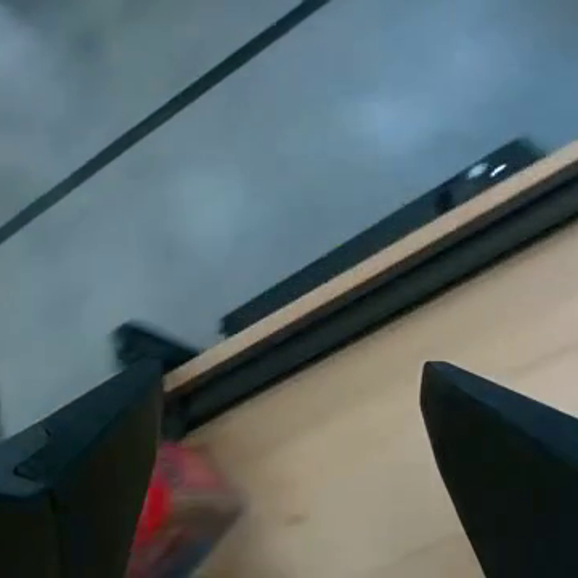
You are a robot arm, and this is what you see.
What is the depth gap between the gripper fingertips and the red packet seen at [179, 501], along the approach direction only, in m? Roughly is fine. approximately 0.08 m
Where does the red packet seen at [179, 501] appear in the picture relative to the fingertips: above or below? below
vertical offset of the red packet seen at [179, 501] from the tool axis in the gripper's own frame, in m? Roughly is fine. down: 0.10 m
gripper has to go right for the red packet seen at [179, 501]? no
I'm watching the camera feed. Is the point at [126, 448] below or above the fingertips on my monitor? below
